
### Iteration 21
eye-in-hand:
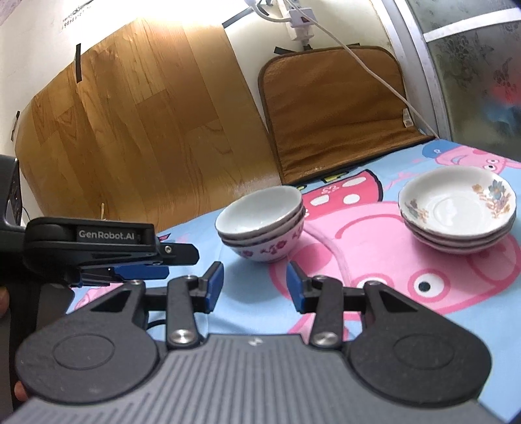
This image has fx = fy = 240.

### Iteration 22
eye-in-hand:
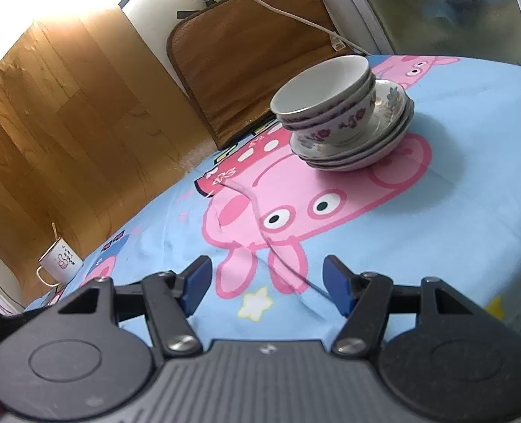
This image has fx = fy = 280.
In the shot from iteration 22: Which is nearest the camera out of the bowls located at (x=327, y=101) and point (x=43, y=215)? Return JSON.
{"estimate": "bowls located at (x=327, y=101)"}
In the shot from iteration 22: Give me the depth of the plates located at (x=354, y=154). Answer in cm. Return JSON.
{"estimate_cm": 20.2}
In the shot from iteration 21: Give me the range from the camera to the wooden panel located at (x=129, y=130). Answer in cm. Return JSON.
{"estimate_cm": 52.8}
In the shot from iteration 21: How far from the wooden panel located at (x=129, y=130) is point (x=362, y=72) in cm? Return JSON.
{"estimate_cm": 58.2}
